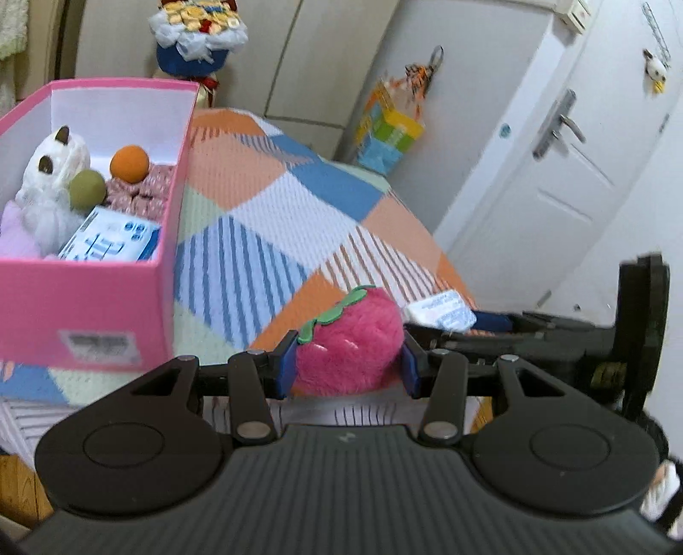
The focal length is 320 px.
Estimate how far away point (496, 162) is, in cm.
69.8
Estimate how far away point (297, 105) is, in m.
1.048
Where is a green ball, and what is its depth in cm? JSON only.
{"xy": [86, 188], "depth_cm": 21.3}
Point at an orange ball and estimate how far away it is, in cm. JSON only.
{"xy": [129, 164], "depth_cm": 24.8}
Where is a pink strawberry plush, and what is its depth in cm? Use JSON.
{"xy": [347, 349], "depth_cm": 12.4}
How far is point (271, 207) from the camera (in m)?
0.372
